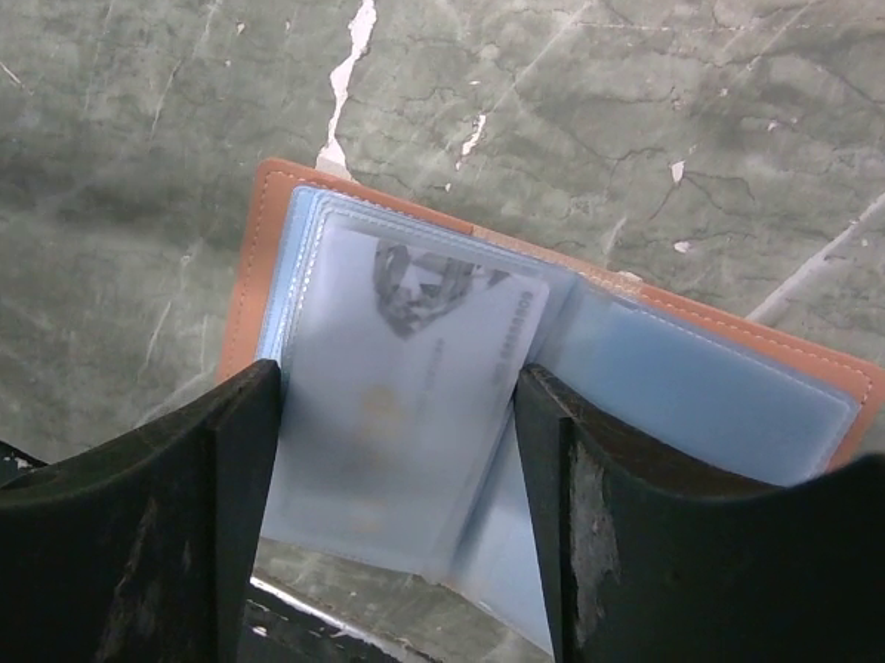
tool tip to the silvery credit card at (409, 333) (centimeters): 1.2
